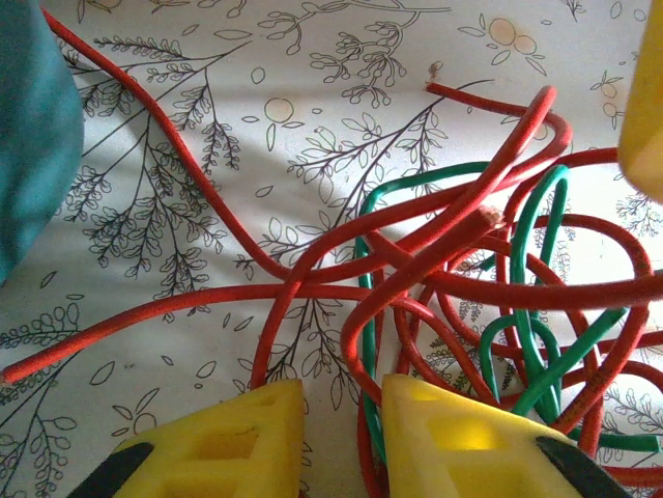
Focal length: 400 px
what is distance of the spot at (x=640, y=457) to the camera -> 11.2 centimeters
depth check: the spot at (x=612, y=171) vs the spot at (x=42, y=142), which is farther -> the spot at (x=612, y=171)
For this image, determine the depth of the spot at (x=205, y=105). -> 12.0 centimeters
Depth to the spot at (x=254, y=173), please. -> 11.6 centimeters
depth of the spot at (x=206, y=247) -> 10.8 centimeters
What is the distance between the camera and the spot at (x=345, y=460)? -> 9.8 centimeters
Estimate the real-world distance between the spot at (x=345, y=460) and the spot at (x=254, y=173). -> 8.0 centimeters
